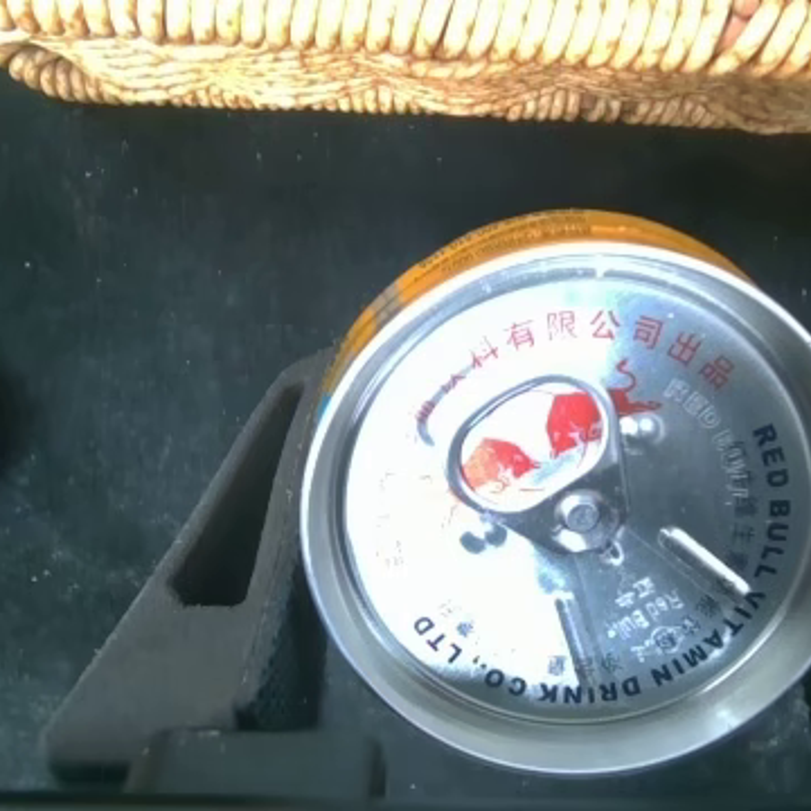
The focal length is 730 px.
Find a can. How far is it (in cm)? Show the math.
Position in the image: (591, 485)
Edges: (391, 703), (764, 296)
Span in pixels = √((764 − 391)² + (703 − 296)²) = 552 px
True span ≈ 6.3 cm
Depth = focal length × true span / span in pixels = 730 × 6.3 / 552 = 8.3 cm
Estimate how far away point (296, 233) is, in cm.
14.9
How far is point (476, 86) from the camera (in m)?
0.126
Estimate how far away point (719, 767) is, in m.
0.182
